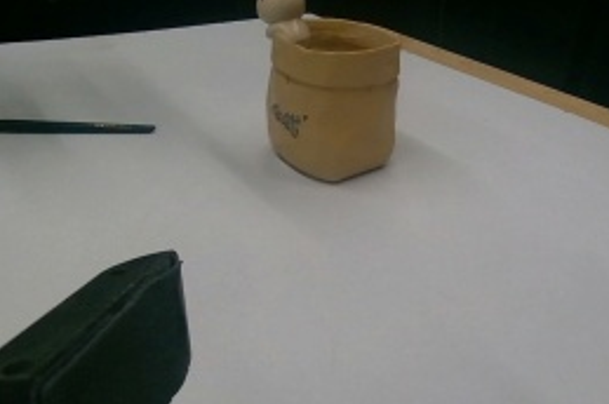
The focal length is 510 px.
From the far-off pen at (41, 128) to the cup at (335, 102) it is 21 centimetres.
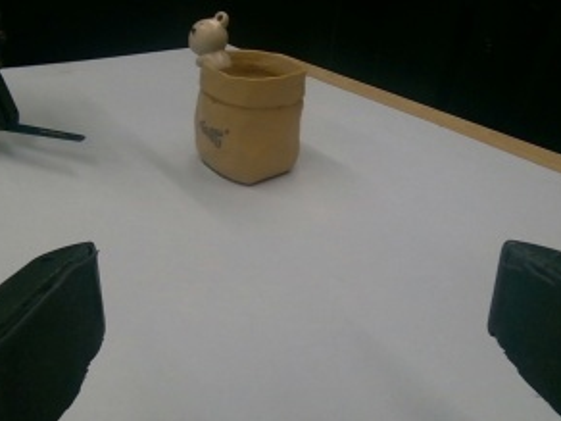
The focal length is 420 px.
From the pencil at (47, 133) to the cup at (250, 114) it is 17 centimetres.
